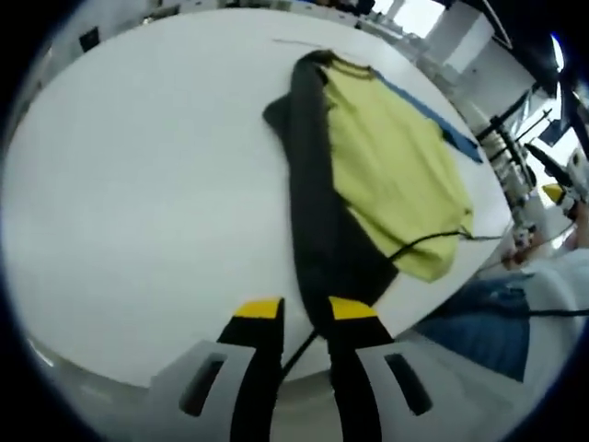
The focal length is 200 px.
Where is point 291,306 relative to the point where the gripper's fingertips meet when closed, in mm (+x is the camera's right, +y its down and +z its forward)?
(-6, 16, 10)

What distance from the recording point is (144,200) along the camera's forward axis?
0.128 m

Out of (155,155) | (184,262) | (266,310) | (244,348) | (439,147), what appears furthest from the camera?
(439,147)

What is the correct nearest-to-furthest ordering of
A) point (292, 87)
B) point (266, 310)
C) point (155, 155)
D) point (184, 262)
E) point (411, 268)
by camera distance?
point (266, 310), point (184, 262), point (155, 155), point (411, 268), point (292, 87)

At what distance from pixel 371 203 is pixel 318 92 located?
149 mm

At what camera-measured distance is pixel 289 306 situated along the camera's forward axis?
0.134 m

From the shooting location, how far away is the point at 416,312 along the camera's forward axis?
0.522 feet

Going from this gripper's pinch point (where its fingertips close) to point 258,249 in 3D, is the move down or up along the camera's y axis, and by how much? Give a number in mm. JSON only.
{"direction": "up", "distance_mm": 26}

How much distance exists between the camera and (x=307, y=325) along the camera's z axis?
131mm

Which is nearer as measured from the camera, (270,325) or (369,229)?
(270,325)

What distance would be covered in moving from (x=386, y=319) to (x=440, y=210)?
162mm

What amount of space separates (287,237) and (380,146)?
0.166 metres

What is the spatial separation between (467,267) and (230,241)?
0.313 meters

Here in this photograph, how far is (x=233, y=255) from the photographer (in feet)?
0.448

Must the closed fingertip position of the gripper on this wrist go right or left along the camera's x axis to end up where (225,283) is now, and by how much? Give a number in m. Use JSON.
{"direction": "left", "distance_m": 0.053}

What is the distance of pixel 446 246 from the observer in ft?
0.628

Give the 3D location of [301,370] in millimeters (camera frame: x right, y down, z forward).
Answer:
(-1, 118, 115)

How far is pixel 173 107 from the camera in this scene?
6.74 inches

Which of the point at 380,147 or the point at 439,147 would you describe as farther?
the point at 439,147

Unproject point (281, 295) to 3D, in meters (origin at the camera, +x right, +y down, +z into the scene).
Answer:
(-0.016, 0.058, 0.135)

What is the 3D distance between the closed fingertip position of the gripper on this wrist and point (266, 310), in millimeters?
36

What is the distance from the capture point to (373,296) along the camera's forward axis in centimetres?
14.5

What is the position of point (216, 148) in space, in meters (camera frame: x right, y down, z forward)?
(-0.082, -0.064, 0.166)

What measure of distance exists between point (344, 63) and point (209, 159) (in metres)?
0.356

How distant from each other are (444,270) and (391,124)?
223mm

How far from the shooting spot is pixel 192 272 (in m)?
0.123
